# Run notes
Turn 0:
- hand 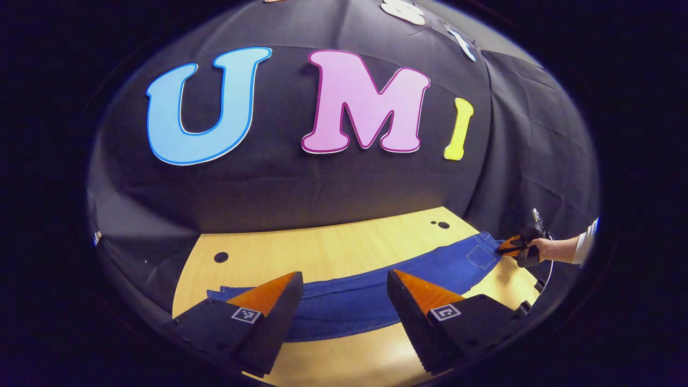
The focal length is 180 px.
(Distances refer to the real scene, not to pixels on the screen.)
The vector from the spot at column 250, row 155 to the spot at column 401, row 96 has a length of 16.8in.
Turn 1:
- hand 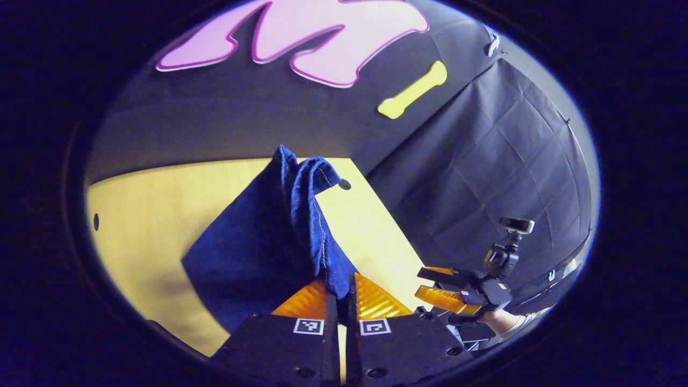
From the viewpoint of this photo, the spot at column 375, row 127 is 20.3in away.
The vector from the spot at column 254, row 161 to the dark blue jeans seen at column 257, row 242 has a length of 14.2in.
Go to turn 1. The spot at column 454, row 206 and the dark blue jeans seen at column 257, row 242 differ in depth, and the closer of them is the dark blue jeans seen at column 257, row 242.
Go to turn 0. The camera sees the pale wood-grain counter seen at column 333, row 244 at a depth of 21.5in.
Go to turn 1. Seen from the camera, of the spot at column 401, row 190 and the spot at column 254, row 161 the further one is the spot at column 401, row 190.
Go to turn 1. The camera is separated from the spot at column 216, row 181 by 13.2in.
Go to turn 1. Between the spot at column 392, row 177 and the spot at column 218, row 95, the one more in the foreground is the spot at column 218, row 95.
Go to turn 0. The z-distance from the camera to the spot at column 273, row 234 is 22.1in.
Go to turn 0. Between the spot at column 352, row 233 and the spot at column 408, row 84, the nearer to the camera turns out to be the spot at column 408, row 84.
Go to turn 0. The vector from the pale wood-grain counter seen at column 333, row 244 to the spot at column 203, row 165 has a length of 18.6in.
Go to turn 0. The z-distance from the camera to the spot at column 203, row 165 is 12.6in.
